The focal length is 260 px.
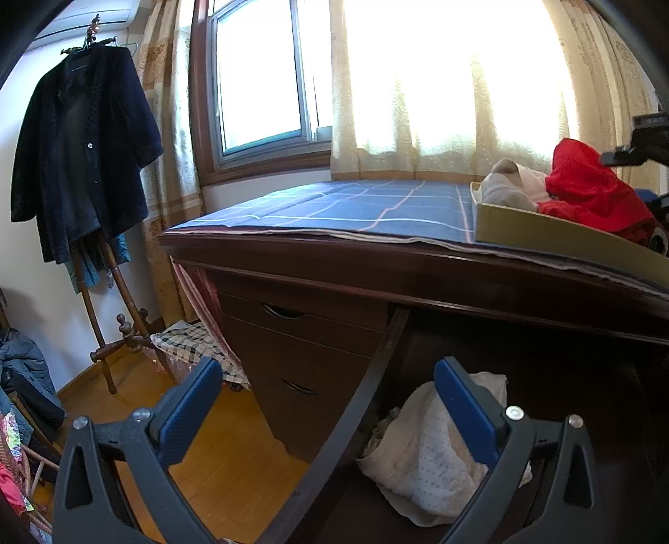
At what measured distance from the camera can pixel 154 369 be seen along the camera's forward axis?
107.4 centimetres

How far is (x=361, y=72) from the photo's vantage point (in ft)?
1.829

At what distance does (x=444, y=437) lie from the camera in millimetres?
134

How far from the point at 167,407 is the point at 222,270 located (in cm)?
27.5

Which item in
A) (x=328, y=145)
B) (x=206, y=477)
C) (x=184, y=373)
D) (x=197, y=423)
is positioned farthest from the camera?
(x=184, y=373)

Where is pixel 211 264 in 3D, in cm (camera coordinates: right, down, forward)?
(-15.8, -3.0, 32.5)

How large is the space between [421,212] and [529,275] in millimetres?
153

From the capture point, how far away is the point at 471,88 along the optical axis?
17.63 inches

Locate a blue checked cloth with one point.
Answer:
[355,209]

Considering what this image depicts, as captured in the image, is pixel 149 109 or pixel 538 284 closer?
pixel 538 284

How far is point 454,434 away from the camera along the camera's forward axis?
5.33 inches

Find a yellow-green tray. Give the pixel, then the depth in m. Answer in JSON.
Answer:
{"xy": [543, 234], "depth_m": 0.146}

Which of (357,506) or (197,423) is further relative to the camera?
(357,506)

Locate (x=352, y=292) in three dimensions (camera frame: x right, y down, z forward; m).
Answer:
(0.023, 0.006, 0.242)

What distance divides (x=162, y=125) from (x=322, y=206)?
121.4 cm

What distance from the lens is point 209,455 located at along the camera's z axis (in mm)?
663

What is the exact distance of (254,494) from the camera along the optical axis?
55.1cm

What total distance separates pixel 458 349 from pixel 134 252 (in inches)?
60.65

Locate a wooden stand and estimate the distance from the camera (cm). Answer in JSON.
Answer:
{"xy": [116, 273], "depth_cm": 81.9}

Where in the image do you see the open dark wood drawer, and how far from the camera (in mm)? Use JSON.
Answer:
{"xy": [376, 376], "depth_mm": 169}

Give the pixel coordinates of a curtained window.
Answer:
[259, 84]

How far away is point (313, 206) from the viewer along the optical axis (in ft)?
1.152
